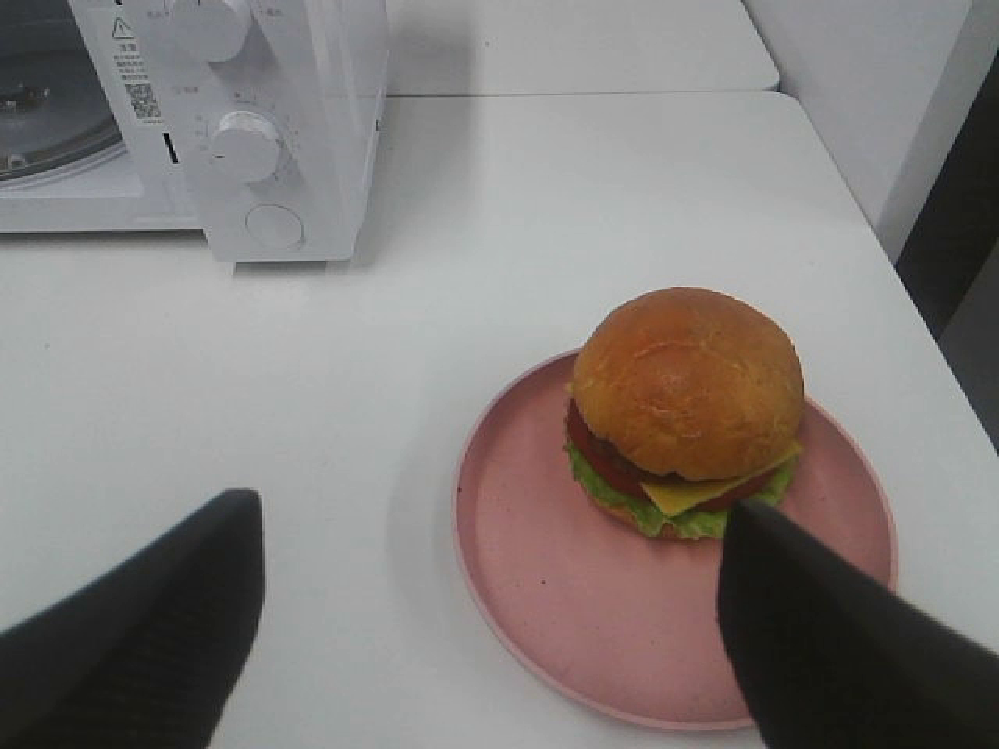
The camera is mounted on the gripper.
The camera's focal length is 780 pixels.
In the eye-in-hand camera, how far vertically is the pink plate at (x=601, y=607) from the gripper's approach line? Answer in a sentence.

In the wrist view, the vertical jog that puts the tool tip in line with the pink plate is 164mm down.

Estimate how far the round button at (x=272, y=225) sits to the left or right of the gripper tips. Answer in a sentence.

I need to move sideways to line up with the round button at (x=272, y=225), and the move is 133mm left.

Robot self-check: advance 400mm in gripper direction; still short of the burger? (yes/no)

no

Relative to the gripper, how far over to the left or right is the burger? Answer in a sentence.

The sideways correction needed to align the end effector with the burger is 85mm right.

